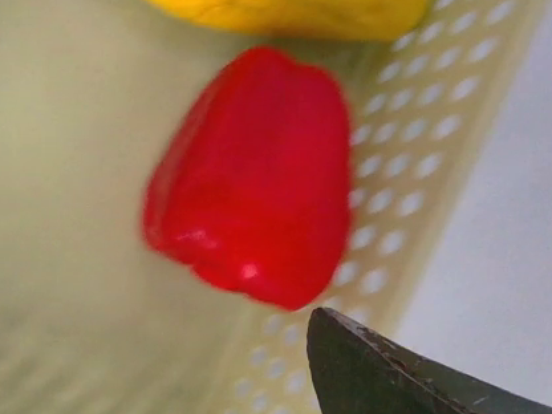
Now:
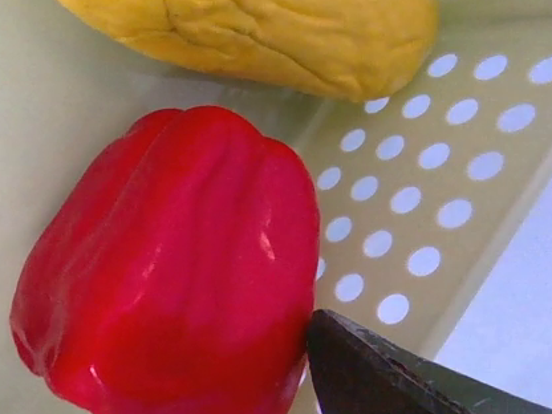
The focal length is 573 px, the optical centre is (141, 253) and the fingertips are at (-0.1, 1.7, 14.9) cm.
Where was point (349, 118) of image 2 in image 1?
[385, 57]
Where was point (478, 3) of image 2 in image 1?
out of view
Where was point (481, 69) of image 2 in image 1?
out of view
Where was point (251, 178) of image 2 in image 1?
[287, 92]
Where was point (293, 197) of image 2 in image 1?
[323, 100]
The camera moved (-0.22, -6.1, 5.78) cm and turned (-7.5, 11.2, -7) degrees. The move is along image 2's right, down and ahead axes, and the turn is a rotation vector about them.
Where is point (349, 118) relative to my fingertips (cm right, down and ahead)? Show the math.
Match in image 1: (385, 57)
Lens distortion: small
Corrected for the turn = (385, 57) rotated by (7.5, -11.2, 7) degrees = (296, 10)
Shift in y = 10 - 118 = -108 px
Pixels from centre = 10 - 253 = -243 px
Depth = (focal length * move down - pixels from centre * move ahead) / shift = (573 * (-6.1) - (-243) * 5.78) / (-108) = (-3495.3 - (-1404.54)) / (-108) = -2090.76 / (-108) = 19.4 cm
Right of the camera = (x - centre x) * depth / focal length = (349 - 141) * 19.4 / 573 = 7.0 cm
Down from the camera = (y - centre y) * depth / focal length = (118 - 253) * 19.4 / 573 = -4.6 cm
Offset = (right, down, depth) - fingertips = (7.0, -4.6, 19.4) - (-0.1, 1.7, 14.9) = (7.1, -6.3, 4.5) cm
Would closing now pinch that exact spot? no
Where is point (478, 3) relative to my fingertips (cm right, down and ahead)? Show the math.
Match in image 1: out of view, so can't triangulate
Depth ~ 16.2 cm
Right of the camera ~ 9.7 cm
Down from the camera ~ -7.2 cm
Offset = (right, down, depth) - fingertips = (9.7, -7.2, 16.2) - (-0.1, 1.7, 14.9) = (9.8, -8.9, 1.3) cm
Would closing now pinch that exact spot? no
